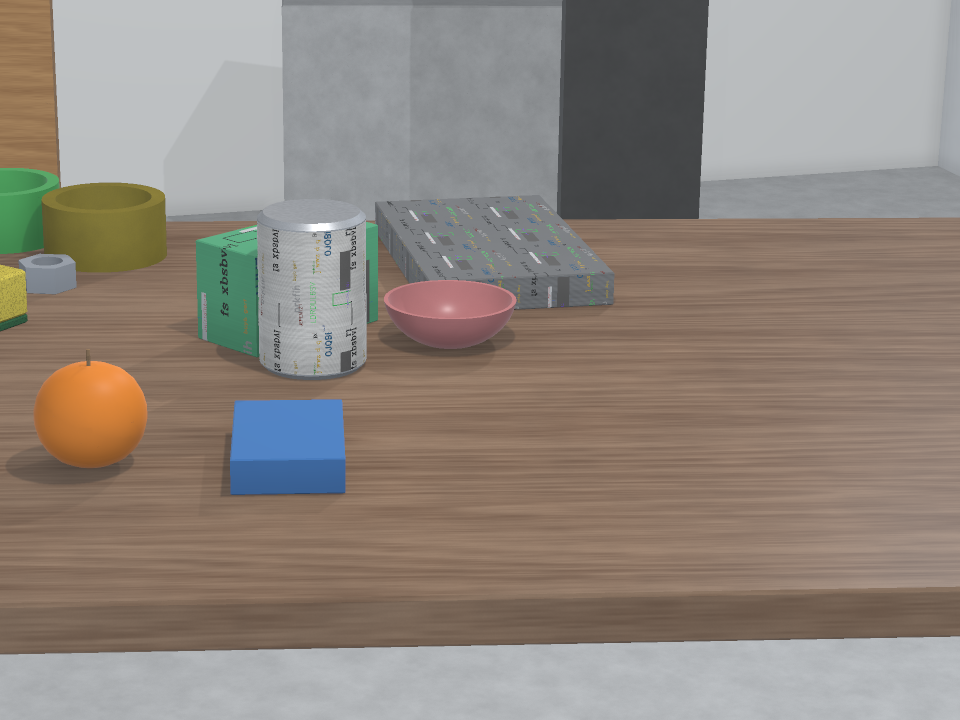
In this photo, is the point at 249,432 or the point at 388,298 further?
the point at 388,298

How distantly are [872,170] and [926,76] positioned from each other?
27.9cm

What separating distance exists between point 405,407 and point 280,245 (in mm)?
138

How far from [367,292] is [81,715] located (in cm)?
150.8

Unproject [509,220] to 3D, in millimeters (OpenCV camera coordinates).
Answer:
(24, -114, 1842)

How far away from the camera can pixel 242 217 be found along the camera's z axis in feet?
17.677

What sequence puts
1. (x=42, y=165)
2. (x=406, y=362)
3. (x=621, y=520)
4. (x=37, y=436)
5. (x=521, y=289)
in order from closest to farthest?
(x=621, y=520) < (x=37, y=436) < (x=406, y=362) < (x=521, y=289) < (x=42, y=165)

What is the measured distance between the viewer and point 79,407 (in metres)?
1.345

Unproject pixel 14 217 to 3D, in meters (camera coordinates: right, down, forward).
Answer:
(-0.373, -0.114, 1.814)

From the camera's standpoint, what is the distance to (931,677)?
3138 mm

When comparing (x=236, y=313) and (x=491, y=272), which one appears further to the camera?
(x=491, y=272)

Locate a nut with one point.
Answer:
[49, 273]

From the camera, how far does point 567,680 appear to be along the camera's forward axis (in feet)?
10.213

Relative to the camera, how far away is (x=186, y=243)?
6.094 ft

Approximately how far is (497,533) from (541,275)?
1.424 ft

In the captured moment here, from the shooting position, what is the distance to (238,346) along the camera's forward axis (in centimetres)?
159.3

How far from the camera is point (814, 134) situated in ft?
19.169

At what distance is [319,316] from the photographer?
152.2cm
